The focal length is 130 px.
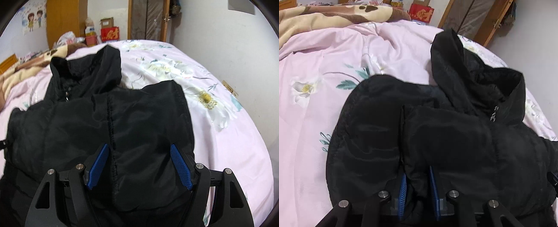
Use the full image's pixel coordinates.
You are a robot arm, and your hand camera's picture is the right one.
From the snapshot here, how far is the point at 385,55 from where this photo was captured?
33.1 centimetres

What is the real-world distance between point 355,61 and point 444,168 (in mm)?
303

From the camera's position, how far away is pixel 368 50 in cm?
32.6

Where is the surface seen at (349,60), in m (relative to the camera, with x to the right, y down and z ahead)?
(-0.165, -0.136, 0.281)

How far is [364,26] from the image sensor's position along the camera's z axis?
47.7 cm

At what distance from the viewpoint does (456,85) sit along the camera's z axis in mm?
245

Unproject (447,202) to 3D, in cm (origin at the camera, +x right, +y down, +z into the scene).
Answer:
(1.7, 5.2, 6.6)

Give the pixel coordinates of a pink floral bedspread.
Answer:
(302,112)

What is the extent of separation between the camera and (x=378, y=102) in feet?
0.447

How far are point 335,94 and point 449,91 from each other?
20.3cm

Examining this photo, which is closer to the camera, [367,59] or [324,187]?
[324,187]

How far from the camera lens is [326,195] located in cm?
10.4

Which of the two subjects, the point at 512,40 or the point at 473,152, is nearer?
the point at 473,152

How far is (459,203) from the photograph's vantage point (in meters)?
0.061

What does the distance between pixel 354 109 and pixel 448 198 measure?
0.382ft

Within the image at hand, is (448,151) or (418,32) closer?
(448,151)

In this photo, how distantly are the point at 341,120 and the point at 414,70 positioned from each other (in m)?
0.236

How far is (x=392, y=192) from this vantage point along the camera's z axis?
74 mm
